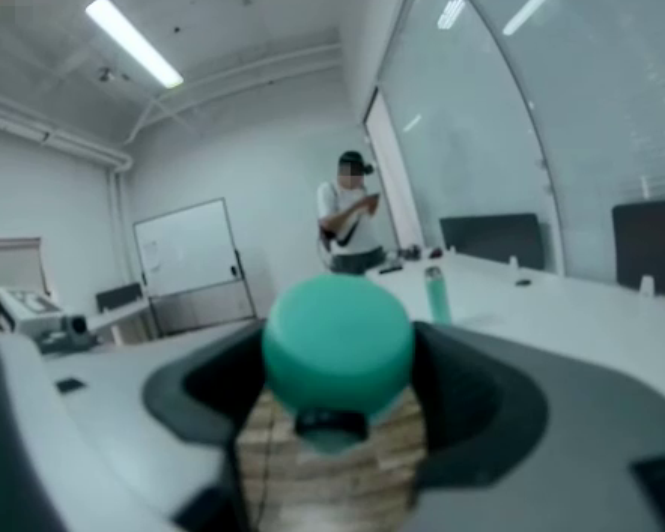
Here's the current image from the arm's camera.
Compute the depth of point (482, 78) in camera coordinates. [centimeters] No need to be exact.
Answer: Depth: 64 cm.
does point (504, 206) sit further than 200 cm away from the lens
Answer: No
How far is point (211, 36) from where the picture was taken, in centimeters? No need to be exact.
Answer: Approximately 161 cm.
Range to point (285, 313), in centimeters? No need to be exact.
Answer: About 9 cm.
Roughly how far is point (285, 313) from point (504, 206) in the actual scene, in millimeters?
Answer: Just about 1163 mm.
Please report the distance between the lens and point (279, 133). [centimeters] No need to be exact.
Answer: Around 286 cm.
